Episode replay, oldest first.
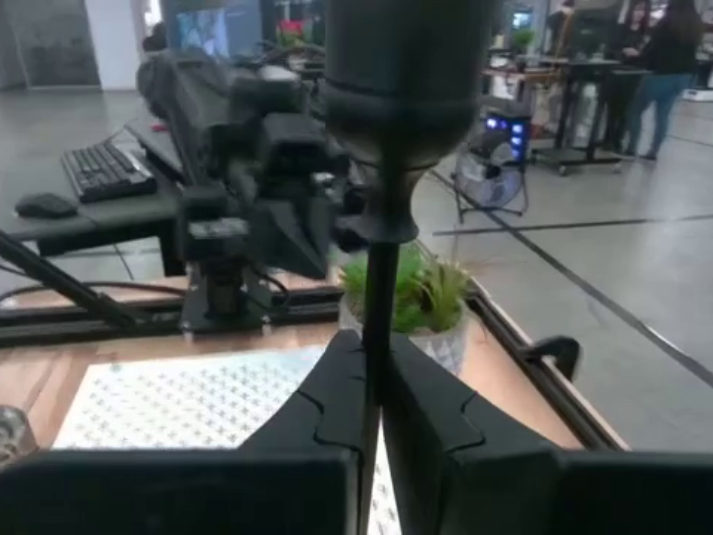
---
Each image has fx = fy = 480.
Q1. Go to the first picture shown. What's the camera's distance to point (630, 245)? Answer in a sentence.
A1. Measured from the camera, point (630, 245) is 3.357m away.

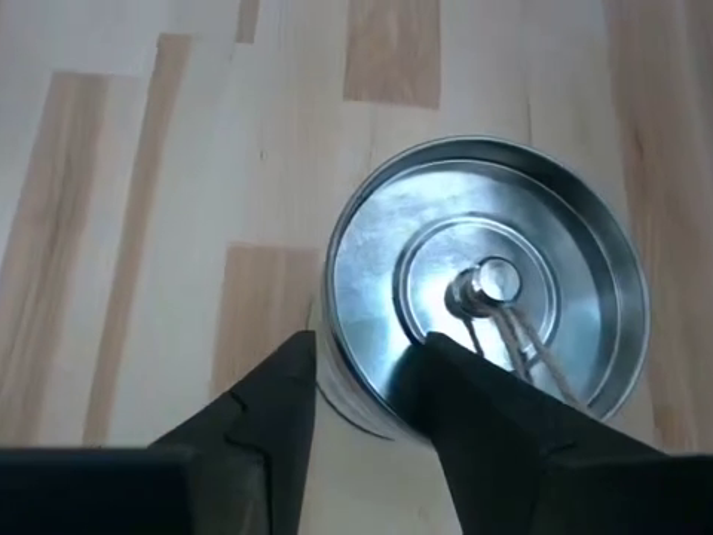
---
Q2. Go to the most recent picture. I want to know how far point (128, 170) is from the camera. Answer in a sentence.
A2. Point (128, 170) has a depth from the camera of 0.182m.

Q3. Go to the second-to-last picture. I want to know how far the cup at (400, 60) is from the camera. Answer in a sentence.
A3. Seen from the camera, the cup at (400, 60) lies at a depth of 0.074m.

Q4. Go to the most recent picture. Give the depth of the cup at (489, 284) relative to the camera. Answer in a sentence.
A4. The cup at (489, 284) lies at roughly 0.097m from the camera.

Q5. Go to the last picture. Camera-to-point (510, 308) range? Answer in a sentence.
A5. By my estimate, point (510, 308) is 0.102m from the camera.

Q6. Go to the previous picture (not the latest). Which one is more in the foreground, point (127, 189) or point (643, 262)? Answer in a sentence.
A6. Of point (127, 189) and point (643, 262), the lower depth value goes to point (127, 189).

